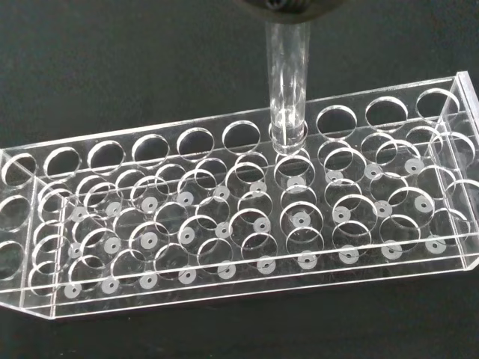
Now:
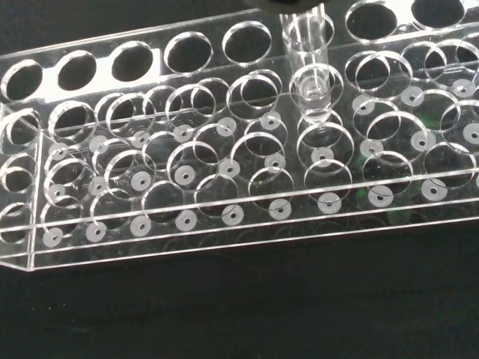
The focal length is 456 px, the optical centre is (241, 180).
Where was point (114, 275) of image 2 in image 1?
[124, 323]
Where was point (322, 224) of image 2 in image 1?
[302, 279]
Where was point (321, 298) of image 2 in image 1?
[301, 341]
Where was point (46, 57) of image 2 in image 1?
[81, 145]
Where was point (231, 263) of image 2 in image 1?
[225, 312]
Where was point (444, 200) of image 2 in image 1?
[400, 260]
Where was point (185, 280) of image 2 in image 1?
[186, 327]
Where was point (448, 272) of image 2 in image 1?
[404, 319]
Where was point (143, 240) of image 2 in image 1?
[150, 293]
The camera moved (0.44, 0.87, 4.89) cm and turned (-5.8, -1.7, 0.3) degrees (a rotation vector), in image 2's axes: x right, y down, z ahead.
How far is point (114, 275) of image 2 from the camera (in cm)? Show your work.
In image 1: (124, 323)
Lens distortion: small
Without the rotation = (124, 323) rotated by (5.8, 1.7, -0.3) degrees = (142, 273)
Disparity in x = 142 - 114 = 28 px
Pixels from centre = 142 - 241 = -99 px
Depth = (focal length * move right - pixels from centre * move ahead) / disparity = (456 * 0.44 - (-99) * 4.89) / 28 = (200.64 - (-484.11)) / 28 = 684.75 / 28 = 24.5 cm
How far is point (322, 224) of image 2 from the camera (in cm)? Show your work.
In image 1: (302, 279)
Lens distortion: small
Without the rotation = (302, 279) rotated by (5.8, 1.7, -0.3) degrees = (315, 232)
Disparity in y = 232 - 224 = 8 px, too small to triangulate
Depth by eye ~ 22.4 cm
